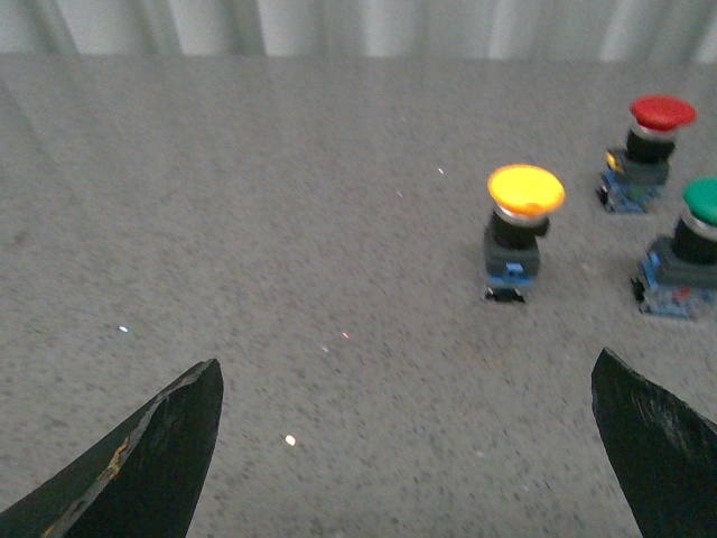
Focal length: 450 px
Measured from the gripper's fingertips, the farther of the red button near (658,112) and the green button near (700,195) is the red button.
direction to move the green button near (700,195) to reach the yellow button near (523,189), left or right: left
